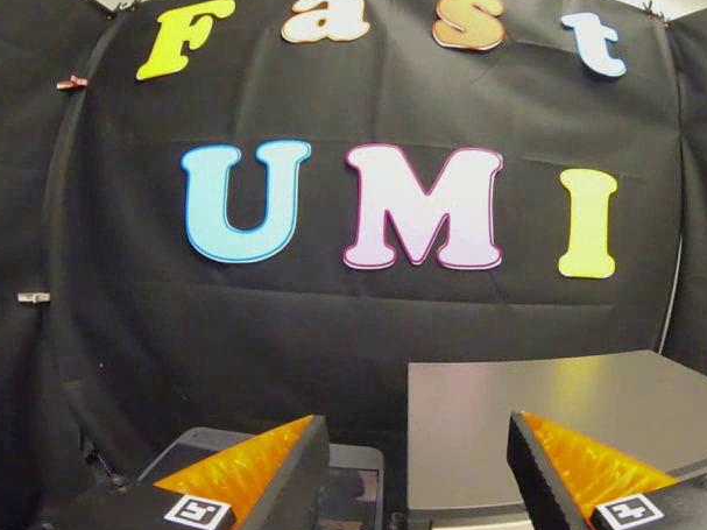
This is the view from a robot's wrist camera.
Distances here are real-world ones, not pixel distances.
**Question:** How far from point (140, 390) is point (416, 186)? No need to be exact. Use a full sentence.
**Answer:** The actual distance between point (416, 186) and point (140, 390) is close to 0.86 m.

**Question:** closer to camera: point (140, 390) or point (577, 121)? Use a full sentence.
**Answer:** Of point (140, 390) and point (577, 121), the shallower in depth is point (577, 121).

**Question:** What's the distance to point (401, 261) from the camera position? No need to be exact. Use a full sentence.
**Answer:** The distance from the camera to point (401, 261) is 0.74 m.

